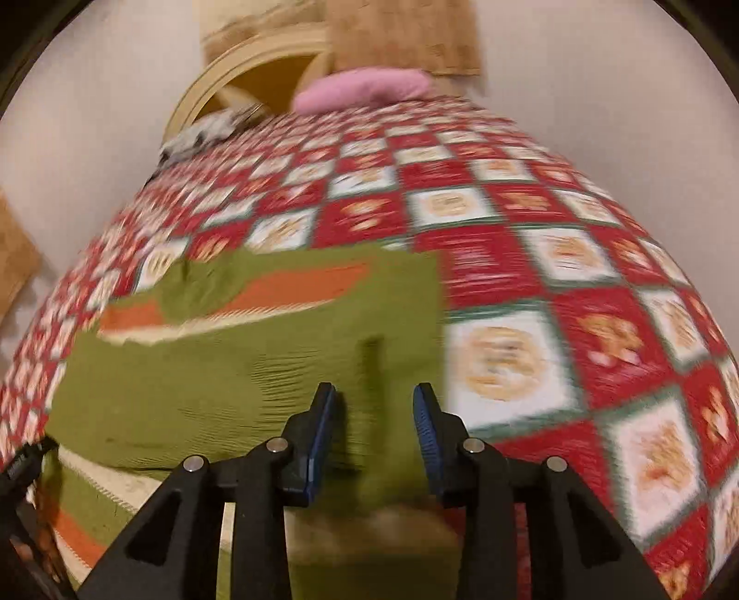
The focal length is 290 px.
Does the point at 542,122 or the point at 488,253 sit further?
the point at 542,122

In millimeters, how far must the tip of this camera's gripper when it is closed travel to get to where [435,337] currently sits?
48

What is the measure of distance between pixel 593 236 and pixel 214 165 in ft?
2.856

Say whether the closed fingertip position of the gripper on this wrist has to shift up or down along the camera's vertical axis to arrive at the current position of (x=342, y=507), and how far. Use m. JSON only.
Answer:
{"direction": "down", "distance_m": 0.048}

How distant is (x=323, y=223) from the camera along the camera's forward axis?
26.9 cm

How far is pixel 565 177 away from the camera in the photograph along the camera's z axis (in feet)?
0.967

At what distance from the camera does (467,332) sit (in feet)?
0.525

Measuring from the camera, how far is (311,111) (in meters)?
0.766

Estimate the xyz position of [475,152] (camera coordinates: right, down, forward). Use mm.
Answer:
(156, -247, 364)

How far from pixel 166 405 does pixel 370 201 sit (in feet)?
0.866

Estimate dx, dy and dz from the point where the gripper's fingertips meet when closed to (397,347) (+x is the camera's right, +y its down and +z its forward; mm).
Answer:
(11, -18, 23)

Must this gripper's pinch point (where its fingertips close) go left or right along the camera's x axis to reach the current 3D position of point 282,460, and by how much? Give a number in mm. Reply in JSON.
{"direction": "left", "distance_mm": 27}

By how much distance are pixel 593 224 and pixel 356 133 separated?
505 millimetres

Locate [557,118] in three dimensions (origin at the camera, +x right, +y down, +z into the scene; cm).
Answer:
(98.8, -104.7, 100.5)

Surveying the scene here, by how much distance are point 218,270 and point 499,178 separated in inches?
13.10

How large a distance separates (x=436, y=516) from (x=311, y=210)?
0.296 meters

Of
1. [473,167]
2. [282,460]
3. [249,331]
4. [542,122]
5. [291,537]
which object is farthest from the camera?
[542,122]

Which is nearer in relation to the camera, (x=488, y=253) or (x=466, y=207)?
(x=488, y=253)

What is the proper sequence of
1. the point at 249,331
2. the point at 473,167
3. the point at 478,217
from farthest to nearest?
the point at 473,167
the point at 478,217
the point at 249,331

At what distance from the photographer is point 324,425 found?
0.090 meters

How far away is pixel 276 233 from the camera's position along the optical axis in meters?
0.271

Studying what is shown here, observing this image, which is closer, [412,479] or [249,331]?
[412,479]

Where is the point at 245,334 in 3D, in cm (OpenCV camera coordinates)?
(-8.5, 1.5, 17.4)

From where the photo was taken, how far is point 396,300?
17.6 centimetres

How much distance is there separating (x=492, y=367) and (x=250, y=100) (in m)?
1.535

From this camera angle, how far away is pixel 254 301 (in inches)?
8.14

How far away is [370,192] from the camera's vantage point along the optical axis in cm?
30.0
